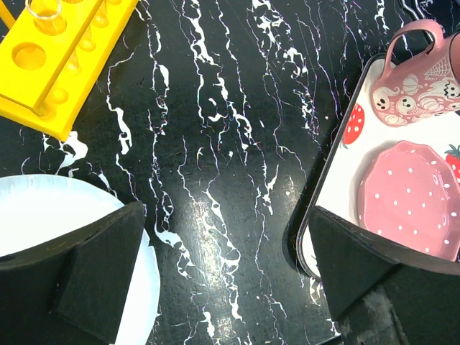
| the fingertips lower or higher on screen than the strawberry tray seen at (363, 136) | lower |
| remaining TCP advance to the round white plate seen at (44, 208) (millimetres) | 57 |
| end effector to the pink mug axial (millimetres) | 227 |
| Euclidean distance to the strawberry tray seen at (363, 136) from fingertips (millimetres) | 333 |
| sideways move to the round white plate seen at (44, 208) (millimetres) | 167 left |
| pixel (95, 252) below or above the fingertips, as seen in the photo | below |
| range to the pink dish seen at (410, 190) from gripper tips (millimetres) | 376 |
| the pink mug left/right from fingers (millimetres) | 235 right |
